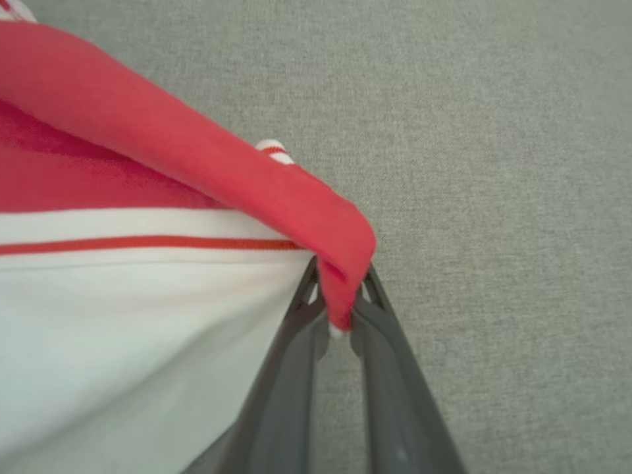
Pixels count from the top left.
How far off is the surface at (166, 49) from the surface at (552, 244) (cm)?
19.7 centimeters.

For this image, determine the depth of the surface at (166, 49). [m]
0.152 meters.

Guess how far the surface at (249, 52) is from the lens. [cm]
15.7 centimeters.

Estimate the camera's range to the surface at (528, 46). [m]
0.188 meters.

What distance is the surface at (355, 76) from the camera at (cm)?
15.9 centimeters.

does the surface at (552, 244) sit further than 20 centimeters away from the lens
Nope.

